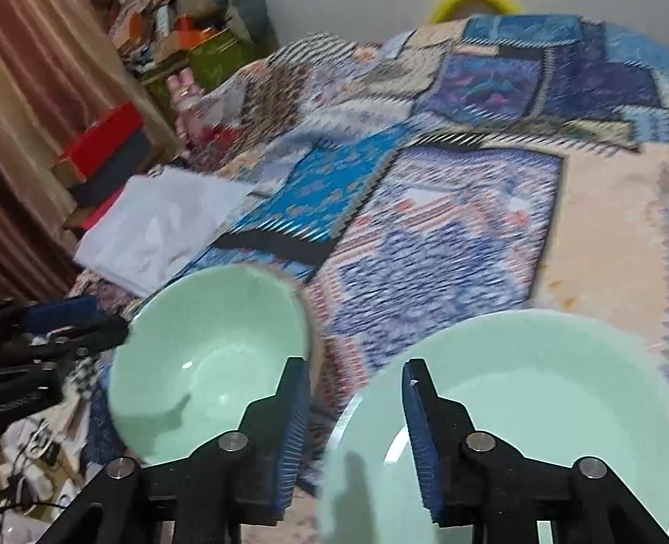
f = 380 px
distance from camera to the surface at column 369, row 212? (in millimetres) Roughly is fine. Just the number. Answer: 342
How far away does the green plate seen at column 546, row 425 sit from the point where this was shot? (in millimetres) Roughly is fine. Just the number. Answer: 161
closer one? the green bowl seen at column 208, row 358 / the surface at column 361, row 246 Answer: green bowl seen at column 208, row 358
